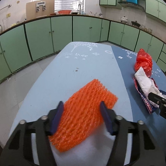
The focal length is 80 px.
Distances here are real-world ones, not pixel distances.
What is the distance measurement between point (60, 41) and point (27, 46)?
618 mm

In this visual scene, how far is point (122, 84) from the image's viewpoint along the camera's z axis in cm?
17.9

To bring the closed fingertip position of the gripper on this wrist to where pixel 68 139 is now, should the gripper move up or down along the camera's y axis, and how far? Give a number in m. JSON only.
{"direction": "down", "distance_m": 0.035}

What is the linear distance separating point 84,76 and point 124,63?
0.166 meters

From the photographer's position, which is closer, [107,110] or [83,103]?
[107,110]

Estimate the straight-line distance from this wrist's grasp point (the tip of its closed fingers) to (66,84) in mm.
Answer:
67

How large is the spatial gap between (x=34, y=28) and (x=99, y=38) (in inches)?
67.00

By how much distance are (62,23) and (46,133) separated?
60.13 inches

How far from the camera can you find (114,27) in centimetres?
175.9

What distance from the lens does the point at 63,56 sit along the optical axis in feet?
0.882

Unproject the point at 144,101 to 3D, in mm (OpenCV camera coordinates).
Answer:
(133, 39, 127)

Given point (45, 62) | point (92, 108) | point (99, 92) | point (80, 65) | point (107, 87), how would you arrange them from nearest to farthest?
1. point (92, 108)
2. point (99, 92)
3. point (107, 87)
4. point (80, 65)
5. point (45, 62)

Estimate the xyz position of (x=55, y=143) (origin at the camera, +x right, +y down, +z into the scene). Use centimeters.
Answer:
(-3.4, 7.7, 7.3)

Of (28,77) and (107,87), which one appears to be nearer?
(107,87)

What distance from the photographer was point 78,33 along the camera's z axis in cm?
140.5

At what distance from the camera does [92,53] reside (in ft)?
0.962

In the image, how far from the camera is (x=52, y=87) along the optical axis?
6.57 inches

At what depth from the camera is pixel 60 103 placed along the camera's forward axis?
10.5 cm

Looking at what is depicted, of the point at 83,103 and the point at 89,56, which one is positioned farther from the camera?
the point at 89,56

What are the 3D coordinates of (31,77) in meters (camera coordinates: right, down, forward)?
(-0.725, -0.083, 0.941)

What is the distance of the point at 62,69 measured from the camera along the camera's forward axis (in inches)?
8.42

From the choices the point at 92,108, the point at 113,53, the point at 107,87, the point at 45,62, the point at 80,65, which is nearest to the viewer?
the point at 92,108

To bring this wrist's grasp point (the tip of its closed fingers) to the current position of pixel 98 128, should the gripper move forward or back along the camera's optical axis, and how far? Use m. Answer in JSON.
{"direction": "back", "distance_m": 0.023}

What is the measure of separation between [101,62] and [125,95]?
0.137 metres

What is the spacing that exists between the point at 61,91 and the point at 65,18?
1.476m

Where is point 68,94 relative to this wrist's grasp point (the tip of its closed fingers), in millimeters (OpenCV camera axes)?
(-27, -13, 24)

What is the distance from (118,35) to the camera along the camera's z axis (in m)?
1.825
